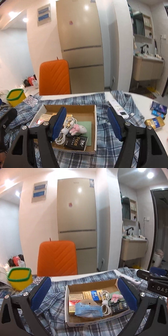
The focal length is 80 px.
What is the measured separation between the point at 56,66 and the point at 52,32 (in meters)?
1.119

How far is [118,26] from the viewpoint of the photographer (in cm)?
79.4

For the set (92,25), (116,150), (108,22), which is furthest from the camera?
(108,22)

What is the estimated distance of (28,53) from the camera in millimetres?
2549

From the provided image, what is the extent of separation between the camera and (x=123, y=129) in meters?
0.062

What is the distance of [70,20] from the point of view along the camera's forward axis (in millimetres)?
726

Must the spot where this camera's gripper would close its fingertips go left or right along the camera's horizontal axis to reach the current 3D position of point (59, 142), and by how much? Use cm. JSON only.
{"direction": "left", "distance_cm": 8.4}

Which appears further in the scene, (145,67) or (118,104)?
(145,67)

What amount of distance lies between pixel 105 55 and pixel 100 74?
1.983 ft

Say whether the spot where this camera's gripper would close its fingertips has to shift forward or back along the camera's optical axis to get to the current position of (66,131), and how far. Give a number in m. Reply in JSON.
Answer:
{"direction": "forward", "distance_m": 0.088}

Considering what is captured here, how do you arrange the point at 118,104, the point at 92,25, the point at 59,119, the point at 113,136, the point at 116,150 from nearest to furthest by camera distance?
the point at 59,119, the point at 116,150, the point at 113,136, the point at 118,104, the point at 92,25

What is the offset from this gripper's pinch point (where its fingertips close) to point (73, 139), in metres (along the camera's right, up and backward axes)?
(-0.037, -0.117, -0.059)

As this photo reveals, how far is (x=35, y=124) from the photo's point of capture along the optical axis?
0.246 metres

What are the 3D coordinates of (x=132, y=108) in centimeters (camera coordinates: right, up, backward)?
(20.1, -10.3, -27.6)

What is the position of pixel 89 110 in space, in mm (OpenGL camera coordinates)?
(22, -108, -312)

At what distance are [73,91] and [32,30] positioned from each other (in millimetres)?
1587

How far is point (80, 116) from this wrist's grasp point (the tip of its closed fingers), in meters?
0.198

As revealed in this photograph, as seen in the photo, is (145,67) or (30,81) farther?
(30,81)

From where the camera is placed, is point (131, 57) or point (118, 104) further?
point (131, 57)

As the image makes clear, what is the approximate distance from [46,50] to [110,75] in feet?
4.645

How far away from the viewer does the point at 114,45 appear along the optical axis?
3.544 ft

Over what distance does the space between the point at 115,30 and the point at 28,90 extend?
2.773 metres

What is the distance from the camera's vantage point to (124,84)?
3.927 ft

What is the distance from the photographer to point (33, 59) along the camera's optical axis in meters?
1.450

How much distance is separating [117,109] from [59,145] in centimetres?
24.6

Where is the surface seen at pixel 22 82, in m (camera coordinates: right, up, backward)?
(-2.414, 0.072, -2.461)

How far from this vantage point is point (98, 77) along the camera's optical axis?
1.069 m
